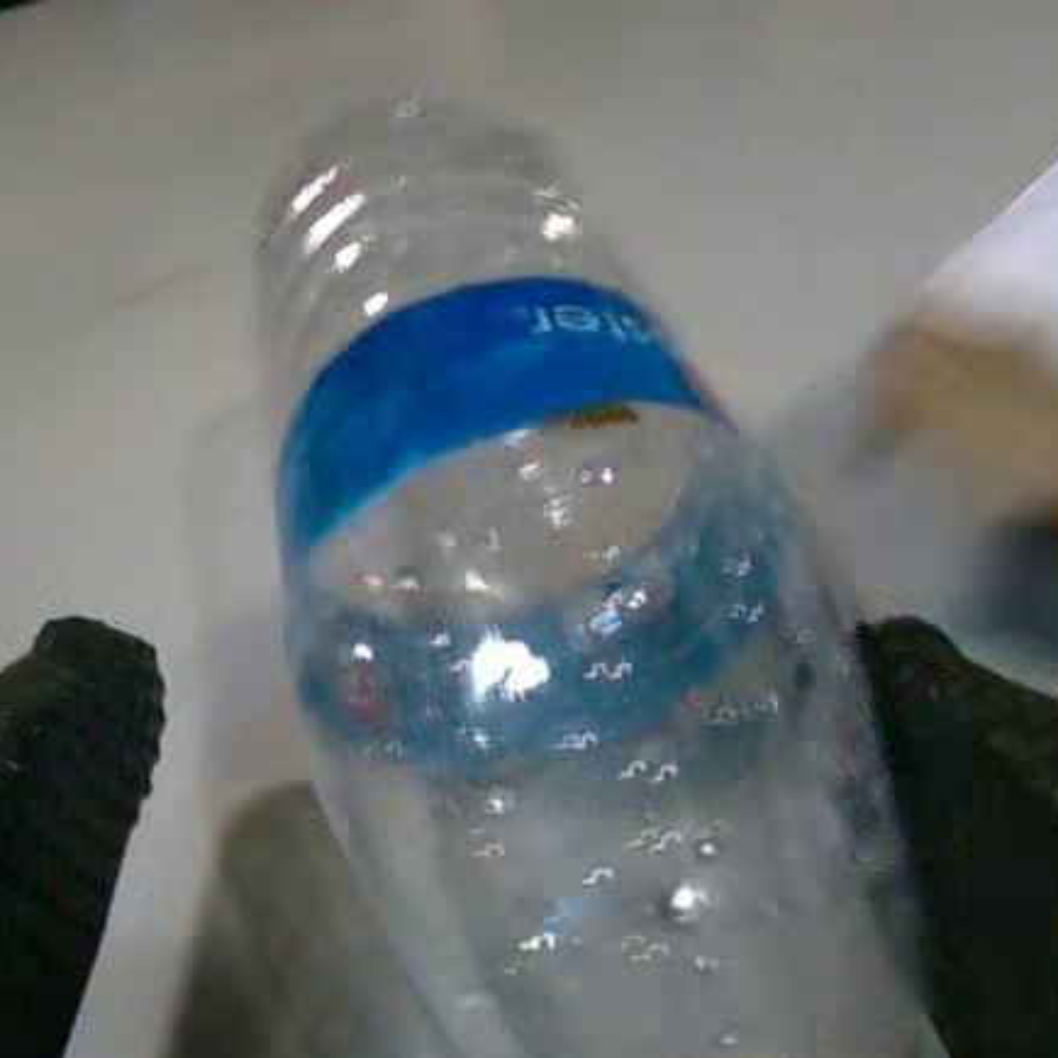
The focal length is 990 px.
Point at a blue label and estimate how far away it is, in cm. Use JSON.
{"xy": [471, 364], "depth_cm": 9.3}
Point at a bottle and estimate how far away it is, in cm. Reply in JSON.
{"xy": [603, 778], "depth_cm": 7.7}
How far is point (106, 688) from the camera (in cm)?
8.8
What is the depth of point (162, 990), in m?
0.110
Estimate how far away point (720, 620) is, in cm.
8.3
